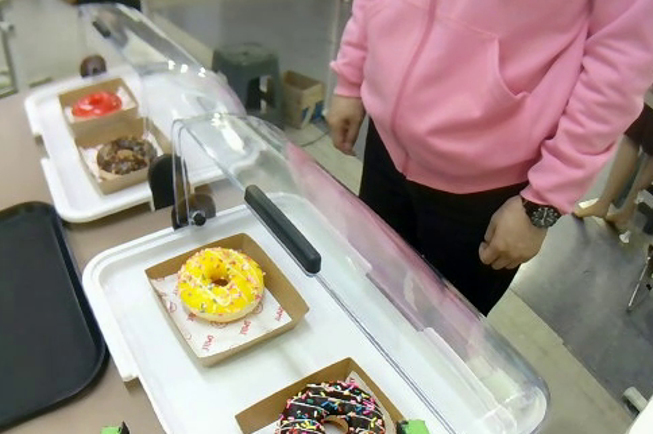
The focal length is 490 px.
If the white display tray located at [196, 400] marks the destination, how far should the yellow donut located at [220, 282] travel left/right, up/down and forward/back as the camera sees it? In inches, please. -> left by 0.5 inches, down by 4.5 inches and back by 3.1 inches
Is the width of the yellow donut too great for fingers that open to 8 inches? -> no
